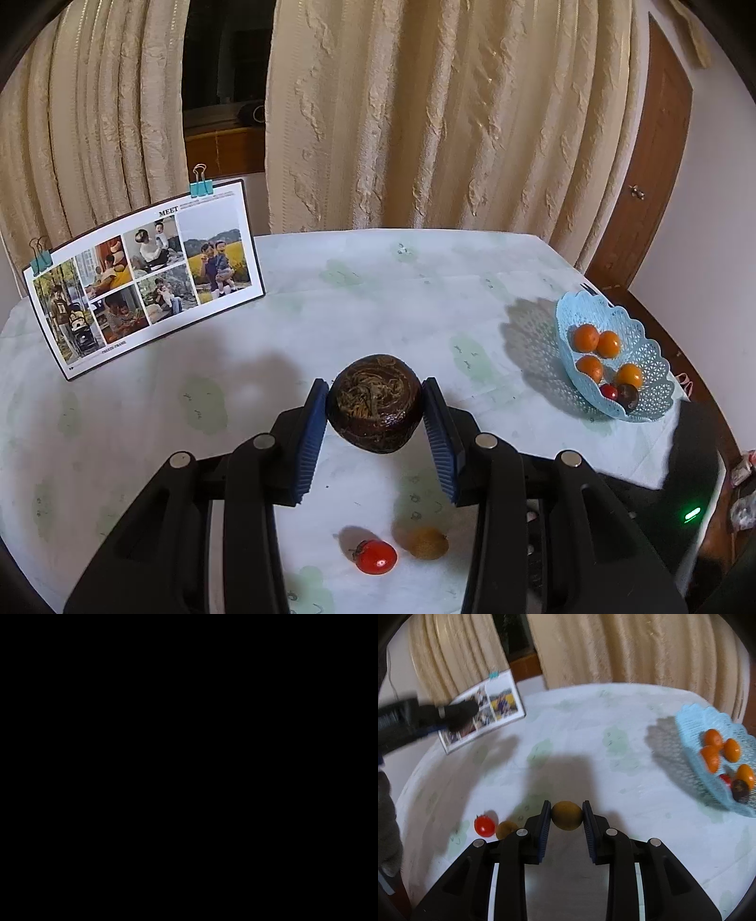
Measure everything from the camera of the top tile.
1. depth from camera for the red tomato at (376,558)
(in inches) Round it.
5 inches.
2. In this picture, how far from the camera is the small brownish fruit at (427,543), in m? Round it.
0.14 meters.
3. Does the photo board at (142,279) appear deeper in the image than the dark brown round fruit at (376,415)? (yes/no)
Yes.
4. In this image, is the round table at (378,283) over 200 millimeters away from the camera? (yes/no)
Yes.
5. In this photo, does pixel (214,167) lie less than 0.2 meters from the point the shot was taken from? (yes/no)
No.
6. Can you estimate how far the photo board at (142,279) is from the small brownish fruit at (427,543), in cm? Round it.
35 centimeters.
